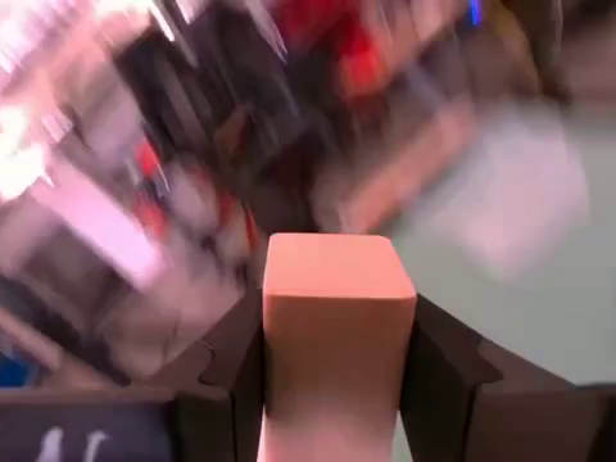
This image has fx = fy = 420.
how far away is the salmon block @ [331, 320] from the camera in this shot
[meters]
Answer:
0.081 meters
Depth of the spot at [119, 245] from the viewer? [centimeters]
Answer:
387.3 centimeters
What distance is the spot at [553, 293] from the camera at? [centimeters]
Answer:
38.8 centimeters
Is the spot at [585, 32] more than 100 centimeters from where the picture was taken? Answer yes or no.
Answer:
Yes
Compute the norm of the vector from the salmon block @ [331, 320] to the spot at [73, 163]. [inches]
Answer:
166.6 inches
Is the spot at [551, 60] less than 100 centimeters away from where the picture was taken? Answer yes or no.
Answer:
No
